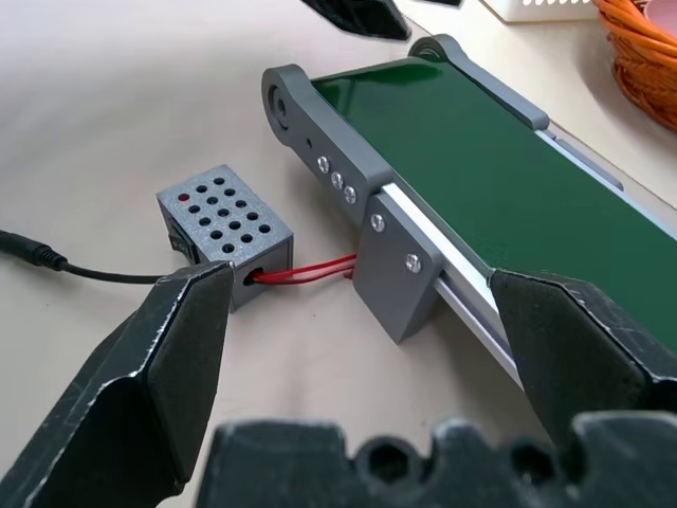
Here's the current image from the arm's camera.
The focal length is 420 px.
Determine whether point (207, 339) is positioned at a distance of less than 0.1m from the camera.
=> yes
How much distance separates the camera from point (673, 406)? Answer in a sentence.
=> From where the picture was taken, point (673, 406) is about 0.06m away.
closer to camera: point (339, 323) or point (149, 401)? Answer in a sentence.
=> Depth-wise, of point (339, 323) and point (149, 401), the nearer is point (149, 401).
